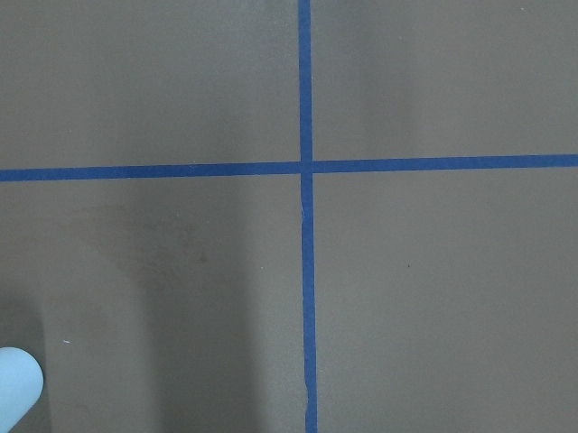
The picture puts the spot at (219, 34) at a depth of thirteen inches.
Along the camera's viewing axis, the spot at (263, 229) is fourteen inches out.
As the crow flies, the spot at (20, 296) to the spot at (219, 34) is eleven inches.
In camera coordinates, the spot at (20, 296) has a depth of fourteen inches.
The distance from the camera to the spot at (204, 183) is fourteen inches.
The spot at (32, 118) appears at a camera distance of fourteen inches.
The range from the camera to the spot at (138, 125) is fourteen inches.
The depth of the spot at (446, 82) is thirteen inches.
